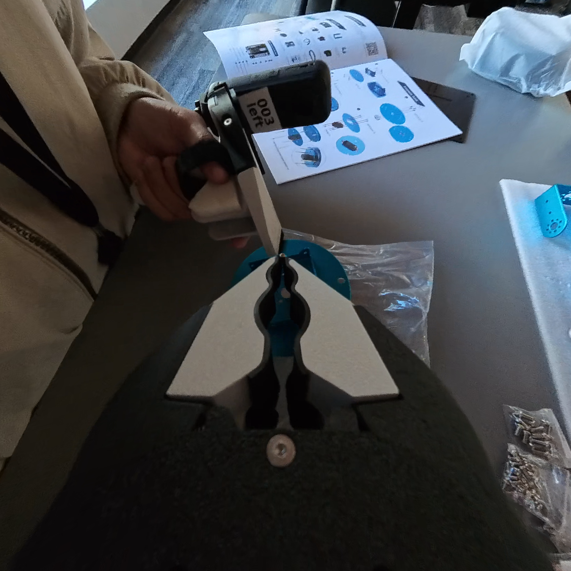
- Need depth of the blue disc located at (333, 271) from the camera. No need to be exact. Tell me briefly.
- Depth: 16 cm.
- Need depth of point (384, 45) from the camera. No need to be exact. Tell me briefly.
- Depth: 42 cm.
- Need depth of point (63, 305) from the camera. No need to be exact. Tell me briefly.
- Depth: 20 cm.
